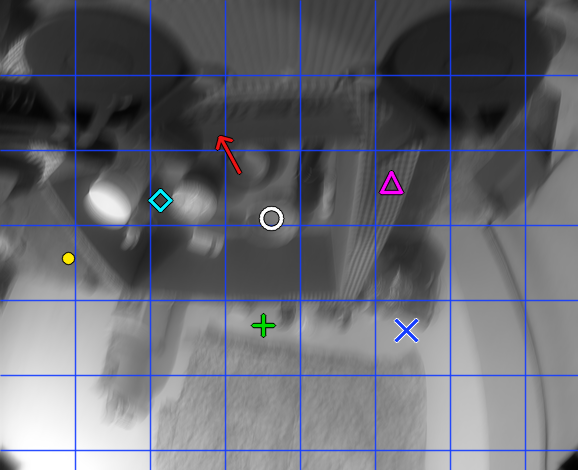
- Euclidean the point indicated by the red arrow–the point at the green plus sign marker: 140 centimetres
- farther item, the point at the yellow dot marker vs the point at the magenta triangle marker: the point at the yellow dot marker
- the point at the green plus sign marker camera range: 143 centimetres
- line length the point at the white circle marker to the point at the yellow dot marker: 184 centimetres
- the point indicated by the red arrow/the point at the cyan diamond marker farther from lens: the point at the cyan diamond marker
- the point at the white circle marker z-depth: 33 centimetres
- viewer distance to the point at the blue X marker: 132 centimetres
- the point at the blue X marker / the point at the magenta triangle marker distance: 131 centimetres
